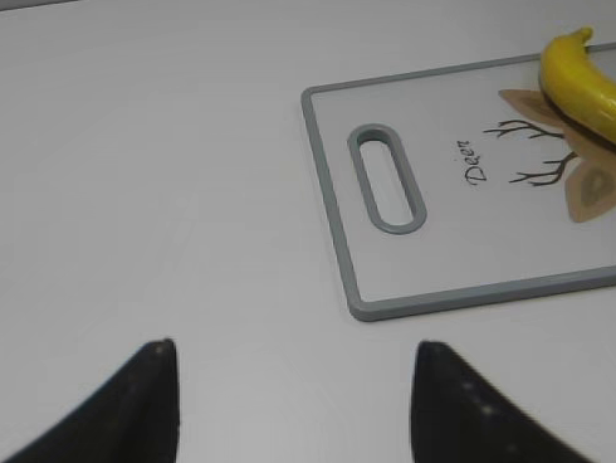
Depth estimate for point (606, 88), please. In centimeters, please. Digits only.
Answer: 45.1
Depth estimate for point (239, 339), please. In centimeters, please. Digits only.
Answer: 38.2
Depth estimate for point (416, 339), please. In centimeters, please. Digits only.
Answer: 37.8
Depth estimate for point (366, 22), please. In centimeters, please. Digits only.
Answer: 58.8
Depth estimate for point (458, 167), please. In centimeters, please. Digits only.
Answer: 45.6
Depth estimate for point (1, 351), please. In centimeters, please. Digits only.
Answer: 38.3
